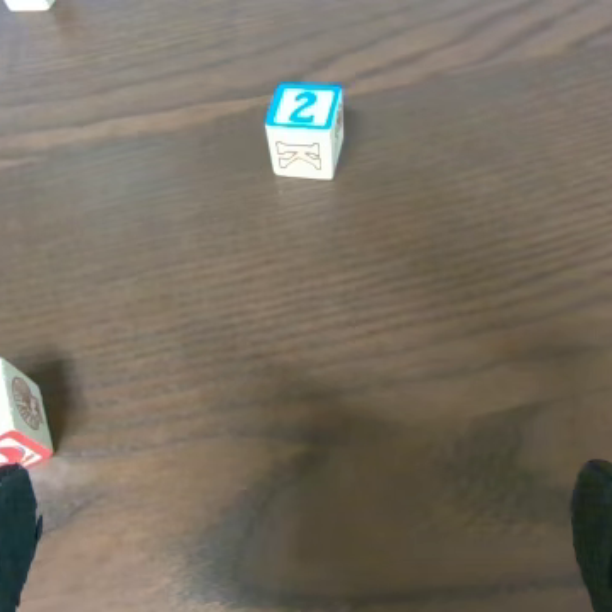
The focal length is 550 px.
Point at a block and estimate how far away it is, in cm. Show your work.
Location: (303, 121)
Opposite edges: (302, 176), (306, 83)
Apparent size = √((306 - 302)² + (176 - 83)²) = 93 px
Actual size ≈ 4.1 cm
Distance from the camera = focal length · actual size / apparent size = 550 · 4.1 / 93 = 24.2 cm
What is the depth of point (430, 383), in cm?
20.0
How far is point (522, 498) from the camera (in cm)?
17.7
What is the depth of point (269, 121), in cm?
23.7
